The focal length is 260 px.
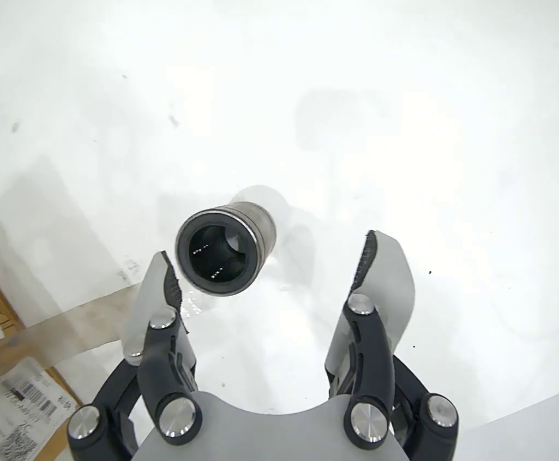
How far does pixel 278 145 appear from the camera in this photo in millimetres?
202

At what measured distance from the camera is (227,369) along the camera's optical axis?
0.24 m

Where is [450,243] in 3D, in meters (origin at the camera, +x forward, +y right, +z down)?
(0.196, 0.130, 0.010)

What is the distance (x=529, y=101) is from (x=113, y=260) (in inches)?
14.03

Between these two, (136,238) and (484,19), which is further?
(136,238)

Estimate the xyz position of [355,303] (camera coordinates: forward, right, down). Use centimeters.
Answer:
(8.3, 2.3, 2.4)

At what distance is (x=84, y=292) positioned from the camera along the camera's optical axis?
25.0 cm

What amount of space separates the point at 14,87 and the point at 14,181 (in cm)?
8.4

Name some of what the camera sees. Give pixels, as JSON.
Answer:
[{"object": "short metal cylinder", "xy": [226, 249]}]

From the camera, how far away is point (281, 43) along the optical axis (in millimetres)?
188

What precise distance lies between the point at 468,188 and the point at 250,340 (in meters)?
0.22

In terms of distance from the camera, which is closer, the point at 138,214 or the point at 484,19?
the point at 484,19

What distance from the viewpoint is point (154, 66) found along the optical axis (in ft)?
0.67

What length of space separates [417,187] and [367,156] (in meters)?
0.04

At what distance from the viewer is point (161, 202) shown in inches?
8.81

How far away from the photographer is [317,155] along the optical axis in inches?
7.82

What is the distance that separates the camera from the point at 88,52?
0.21m
